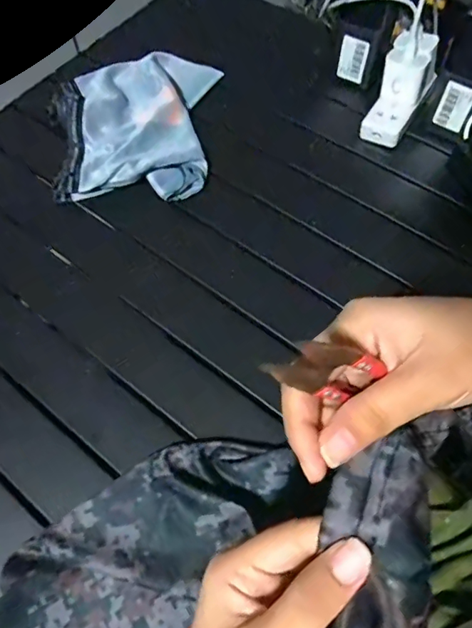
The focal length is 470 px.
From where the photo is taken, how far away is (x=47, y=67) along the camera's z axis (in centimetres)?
76.8

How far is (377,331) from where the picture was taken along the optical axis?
0.196 m

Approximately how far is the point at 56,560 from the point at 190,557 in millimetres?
97

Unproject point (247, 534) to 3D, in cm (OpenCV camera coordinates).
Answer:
(0.8, 15.0, 31.9)

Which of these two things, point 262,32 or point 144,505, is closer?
point 144,505

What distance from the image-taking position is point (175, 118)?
1.714ft

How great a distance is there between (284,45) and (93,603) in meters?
0.632

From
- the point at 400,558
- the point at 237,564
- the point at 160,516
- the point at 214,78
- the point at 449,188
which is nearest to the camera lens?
the point at 400,558

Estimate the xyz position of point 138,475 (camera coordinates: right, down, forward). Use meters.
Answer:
(-0.077, 0.128, 0.370)

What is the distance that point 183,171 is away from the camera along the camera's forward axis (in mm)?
500

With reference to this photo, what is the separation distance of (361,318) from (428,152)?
393 millimetres

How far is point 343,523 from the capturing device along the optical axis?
17.8 centimetres

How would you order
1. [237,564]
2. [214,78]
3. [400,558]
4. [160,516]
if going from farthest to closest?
[214,78] > [160,516] > [237,564] > [400,558]

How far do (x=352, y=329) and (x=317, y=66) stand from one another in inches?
19.96

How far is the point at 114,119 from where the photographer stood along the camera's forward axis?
54.1cm

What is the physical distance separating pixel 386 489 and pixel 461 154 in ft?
1.383

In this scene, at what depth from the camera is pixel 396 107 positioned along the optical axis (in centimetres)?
51.2

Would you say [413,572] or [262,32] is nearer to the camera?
[413,572]

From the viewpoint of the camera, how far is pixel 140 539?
1.139 feet

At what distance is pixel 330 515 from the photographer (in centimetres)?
18.1

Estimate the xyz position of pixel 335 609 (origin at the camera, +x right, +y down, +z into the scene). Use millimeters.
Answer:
(35, 105, 167)

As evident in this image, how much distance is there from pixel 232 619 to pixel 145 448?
0.210 meters

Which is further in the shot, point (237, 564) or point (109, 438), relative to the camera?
point (109, 438)
